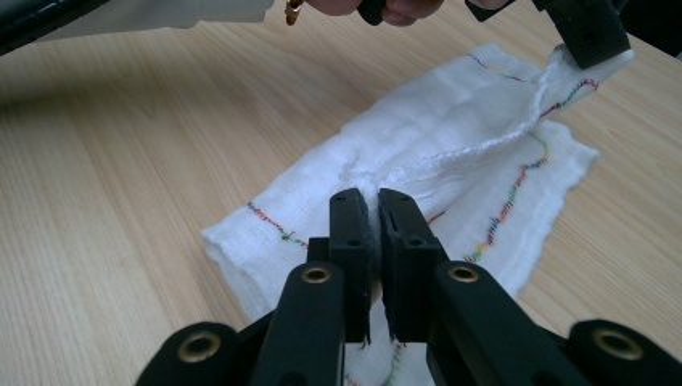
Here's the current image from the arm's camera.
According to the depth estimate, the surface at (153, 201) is 191 millimetres from the camera.
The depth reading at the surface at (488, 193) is 219 millimetres.
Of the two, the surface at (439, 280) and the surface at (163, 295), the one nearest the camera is the surface at (439, 280).
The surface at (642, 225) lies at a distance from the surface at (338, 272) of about 251 millimetres.
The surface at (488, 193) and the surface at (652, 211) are 119 millimetres apart.
